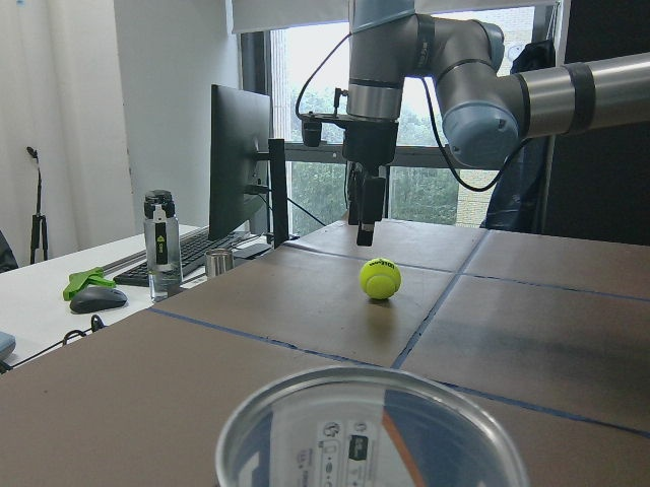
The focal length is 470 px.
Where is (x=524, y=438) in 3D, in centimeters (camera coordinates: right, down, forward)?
(18.6, 18.0, 44.1)

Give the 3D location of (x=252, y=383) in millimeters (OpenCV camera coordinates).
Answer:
(-83, 155, 533)

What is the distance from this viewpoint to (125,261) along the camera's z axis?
1301 millimetres

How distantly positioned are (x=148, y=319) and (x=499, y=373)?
49.1cm

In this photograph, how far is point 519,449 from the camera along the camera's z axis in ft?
1.399

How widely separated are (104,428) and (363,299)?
1.426 ft

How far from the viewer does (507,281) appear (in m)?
0.868

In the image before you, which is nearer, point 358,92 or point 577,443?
point 577,443

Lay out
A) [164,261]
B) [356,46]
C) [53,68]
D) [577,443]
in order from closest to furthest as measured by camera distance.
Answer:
[577,443] < [356,46] < [164,261] < [53,68]

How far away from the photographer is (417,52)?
0.557 m

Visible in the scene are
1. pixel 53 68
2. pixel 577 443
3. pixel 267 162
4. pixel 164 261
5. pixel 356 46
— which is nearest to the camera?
pixel 577 443

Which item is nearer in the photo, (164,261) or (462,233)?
(164,261)

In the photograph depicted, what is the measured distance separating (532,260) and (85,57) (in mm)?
2266

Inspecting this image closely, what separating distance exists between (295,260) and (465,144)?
549 mm

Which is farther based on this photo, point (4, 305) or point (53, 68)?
point (53, 68)

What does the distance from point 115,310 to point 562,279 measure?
35.11 inches

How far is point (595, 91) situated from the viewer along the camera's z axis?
51.1cm

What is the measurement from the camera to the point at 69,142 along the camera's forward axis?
2476 mm

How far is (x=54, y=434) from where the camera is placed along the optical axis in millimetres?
443

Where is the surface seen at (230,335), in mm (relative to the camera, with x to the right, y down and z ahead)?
(-132, 123, 651)

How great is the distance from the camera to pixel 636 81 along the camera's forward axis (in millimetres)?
506

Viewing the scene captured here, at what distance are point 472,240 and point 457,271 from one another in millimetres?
259

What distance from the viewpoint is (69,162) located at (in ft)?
8.238
